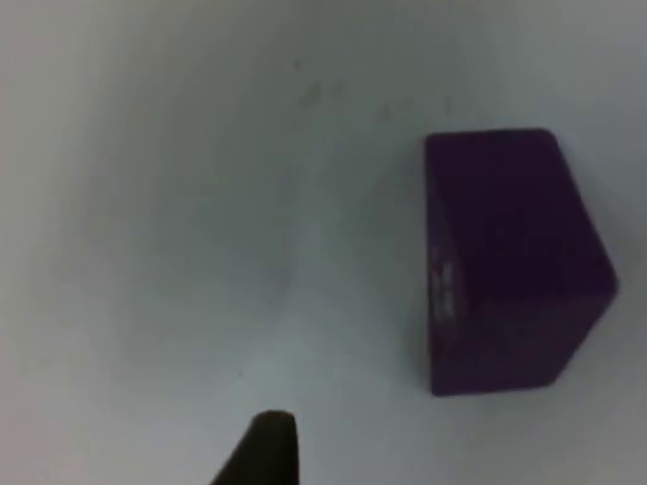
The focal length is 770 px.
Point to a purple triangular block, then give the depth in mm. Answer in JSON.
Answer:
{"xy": [510, 266], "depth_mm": 140}

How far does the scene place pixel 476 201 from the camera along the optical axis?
151 mm

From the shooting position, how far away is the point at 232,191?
160mm

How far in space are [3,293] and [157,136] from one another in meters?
0.044

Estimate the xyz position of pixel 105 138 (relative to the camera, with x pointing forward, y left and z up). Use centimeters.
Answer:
(15.5, 4.3, 2.1)

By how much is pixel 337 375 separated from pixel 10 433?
68 mm

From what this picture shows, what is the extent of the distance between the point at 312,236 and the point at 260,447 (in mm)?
71

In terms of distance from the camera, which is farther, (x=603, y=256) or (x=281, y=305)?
(x=281, y=305)

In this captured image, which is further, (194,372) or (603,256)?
(194,372)

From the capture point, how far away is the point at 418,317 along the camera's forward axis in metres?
0.170

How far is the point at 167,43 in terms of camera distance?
0.155 m

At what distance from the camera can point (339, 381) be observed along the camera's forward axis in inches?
6.64

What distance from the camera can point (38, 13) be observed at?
0.495 ft

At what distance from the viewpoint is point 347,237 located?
0.542 ft

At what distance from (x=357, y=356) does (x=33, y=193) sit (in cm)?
7.5

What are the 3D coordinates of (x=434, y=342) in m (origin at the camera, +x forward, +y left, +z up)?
(0.163, -0.024, -0.021)

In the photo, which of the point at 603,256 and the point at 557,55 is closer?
the point at 603,256

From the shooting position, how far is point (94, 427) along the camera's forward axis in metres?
0.162
